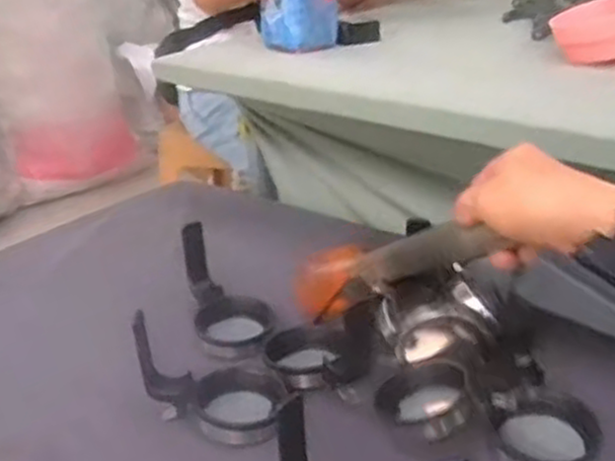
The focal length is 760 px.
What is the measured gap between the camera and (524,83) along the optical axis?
0.746m

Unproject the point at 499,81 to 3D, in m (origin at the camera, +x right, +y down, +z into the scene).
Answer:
(0.188, -0.148, 0.768)

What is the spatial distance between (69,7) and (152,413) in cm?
176.6

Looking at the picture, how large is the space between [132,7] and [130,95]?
0.528 metres

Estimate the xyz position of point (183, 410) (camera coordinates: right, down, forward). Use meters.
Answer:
(-0.094, 0.135, 0.566)

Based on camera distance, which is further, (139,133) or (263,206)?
(139,133)

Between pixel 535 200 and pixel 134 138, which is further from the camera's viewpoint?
pixel 134 138

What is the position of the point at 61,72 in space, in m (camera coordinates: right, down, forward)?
(-0.708, -0.454, 2.117)

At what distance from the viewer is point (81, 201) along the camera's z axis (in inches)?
89.19

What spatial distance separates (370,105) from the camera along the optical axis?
2.252 ft

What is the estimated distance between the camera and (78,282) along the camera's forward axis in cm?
76.6

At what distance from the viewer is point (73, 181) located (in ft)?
7.322

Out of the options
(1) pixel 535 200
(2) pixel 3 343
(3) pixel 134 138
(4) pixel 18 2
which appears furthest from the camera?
(3) pixel 134 138

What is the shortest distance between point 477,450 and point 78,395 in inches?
11.93

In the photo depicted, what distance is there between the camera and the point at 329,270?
2.307 ft

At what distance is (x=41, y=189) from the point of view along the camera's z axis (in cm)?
217.7

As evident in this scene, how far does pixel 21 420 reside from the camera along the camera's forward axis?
1.879ft

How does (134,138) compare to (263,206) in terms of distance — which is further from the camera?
(134,138)

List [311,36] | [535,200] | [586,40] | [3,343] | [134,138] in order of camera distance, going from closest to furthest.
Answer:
[535,200] → [3,343] → [586,40] → [311,36] → [134,138]

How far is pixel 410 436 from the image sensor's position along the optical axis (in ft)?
1.787

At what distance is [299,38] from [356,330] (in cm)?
42.3

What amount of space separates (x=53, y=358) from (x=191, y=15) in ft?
2.626

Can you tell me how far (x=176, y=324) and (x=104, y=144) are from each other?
1.675 m
